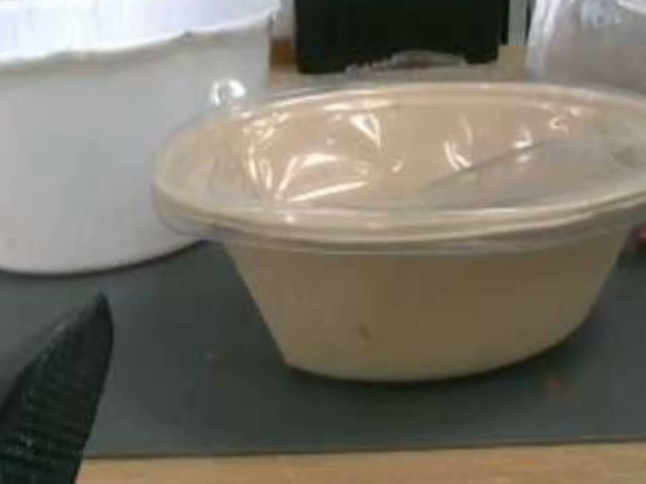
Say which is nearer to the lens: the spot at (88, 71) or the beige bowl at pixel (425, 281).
beige bowl at pixel (425, 281)
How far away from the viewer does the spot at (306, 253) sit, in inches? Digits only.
7.5
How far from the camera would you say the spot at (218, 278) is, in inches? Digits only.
12.8
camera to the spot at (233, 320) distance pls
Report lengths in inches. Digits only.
11.5
